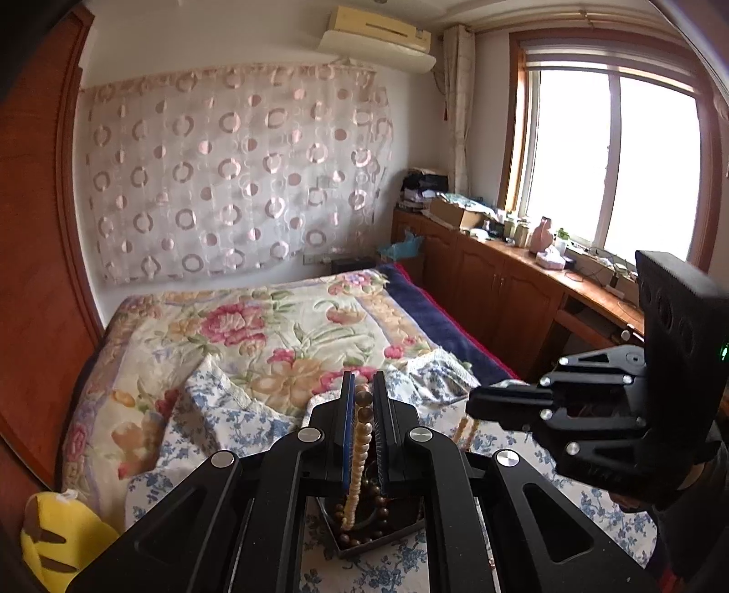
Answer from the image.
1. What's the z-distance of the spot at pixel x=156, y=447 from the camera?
50 cm
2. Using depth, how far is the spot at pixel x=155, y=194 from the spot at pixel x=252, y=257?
88 cm
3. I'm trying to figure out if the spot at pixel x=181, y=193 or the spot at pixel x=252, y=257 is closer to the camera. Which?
The spot at pixel x=181, y=193
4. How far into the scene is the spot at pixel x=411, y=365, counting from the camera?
88 cm
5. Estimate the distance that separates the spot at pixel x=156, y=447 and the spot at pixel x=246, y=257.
159 cm
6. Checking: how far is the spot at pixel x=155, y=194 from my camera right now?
134 cm
